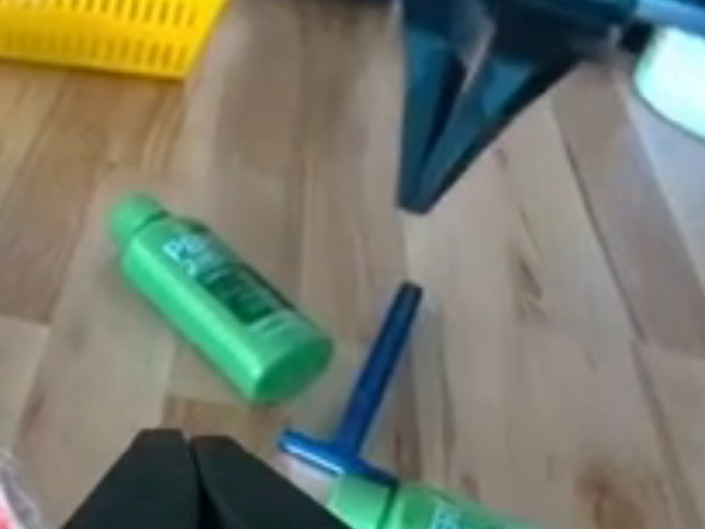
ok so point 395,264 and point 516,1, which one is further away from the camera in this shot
Point 395,264.

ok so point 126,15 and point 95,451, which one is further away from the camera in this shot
Point 126,15.

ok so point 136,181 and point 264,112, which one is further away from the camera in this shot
Point 264,112.

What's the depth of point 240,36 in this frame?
625 millimeters.

